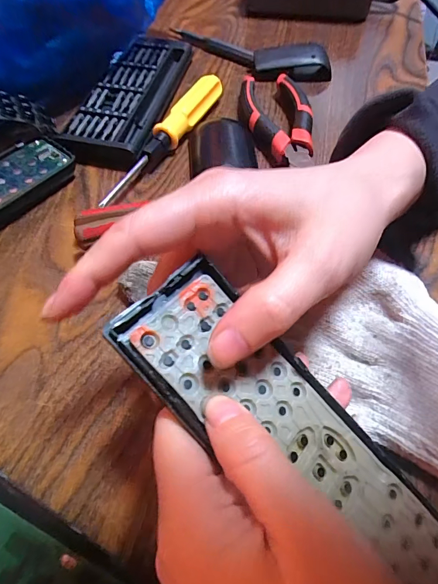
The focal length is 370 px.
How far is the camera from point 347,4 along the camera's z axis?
0.379m

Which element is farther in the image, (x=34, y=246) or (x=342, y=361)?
(x=34, y=246)

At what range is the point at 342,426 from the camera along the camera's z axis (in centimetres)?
14.5

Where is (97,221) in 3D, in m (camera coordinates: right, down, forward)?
(-0.072, -0.042, 0.221)

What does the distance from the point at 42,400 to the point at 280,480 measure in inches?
5.32

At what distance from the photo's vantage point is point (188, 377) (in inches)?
5.13

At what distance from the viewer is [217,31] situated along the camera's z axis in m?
0.383

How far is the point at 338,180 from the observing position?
0.496 feet

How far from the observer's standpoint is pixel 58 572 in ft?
0.454

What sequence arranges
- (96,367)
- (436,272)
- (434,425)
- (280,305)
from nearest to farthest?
(280,305)
(434,425)
(96,367)
(436,272)

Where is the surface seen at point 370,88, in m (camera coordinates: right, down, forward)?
(0.133, -0.179, 0.330)

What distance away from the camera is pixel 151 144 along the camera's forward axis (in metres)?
0.271

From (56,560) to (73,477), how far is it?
0.114ft

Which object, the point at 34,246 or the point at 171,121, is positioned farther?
the point at 171,121

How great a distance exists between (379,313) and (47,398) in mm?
180

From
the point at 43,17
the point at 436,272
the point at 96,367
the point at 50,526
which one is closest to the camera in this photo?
the point at 50,526

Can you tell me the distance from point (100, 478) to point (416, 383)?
0.156 m

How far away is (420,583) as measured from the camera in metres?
0.133

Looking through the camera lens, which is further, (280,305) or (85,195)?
(85,195)

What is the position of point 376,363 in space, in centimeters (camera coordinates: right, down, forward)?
(7.9, 3.6, 18.9)

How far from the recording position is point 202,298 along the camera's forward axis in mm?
146

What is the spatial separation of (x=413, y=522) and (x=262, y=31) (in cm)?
42.6

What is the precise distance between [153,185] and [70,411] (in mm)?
160
